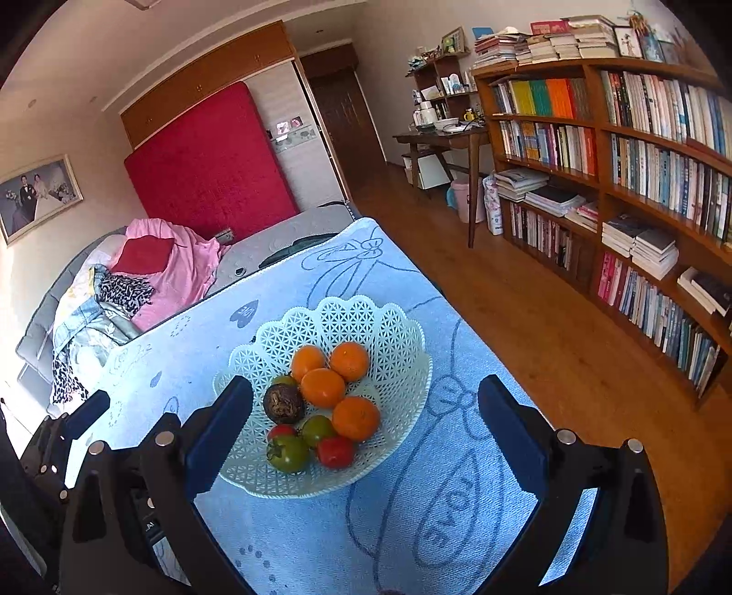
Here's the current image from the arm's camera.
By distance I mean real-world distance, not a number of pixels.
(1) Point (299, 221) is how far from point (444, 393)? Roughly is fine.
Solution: roughly 206 cm
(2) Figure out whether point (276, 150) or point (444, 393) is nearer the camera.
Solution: The nearer one is point (444, 393).
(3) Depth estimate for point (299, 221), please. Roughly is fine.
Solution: Approximately 209 cm.
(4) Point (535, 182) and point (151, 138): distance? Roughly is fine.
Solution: About 382 cm apart.
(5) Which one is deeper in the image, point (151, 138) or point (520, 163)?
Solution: point (151, 138)
